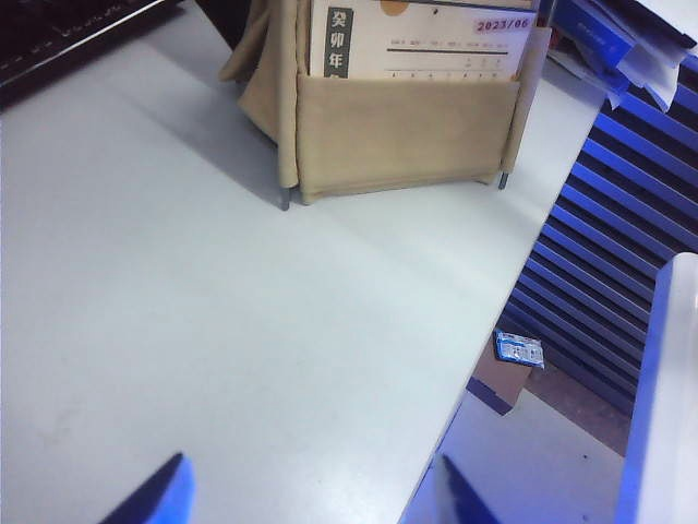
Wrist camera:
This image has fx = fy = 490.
The TCP must translate sideways to align with the calendar page seen at (362, 38), by 0.009 metres to the right.
Along the tool axis, the calendar page seen at (362, 38) sits beyond the tool tip by 0.256 metres.
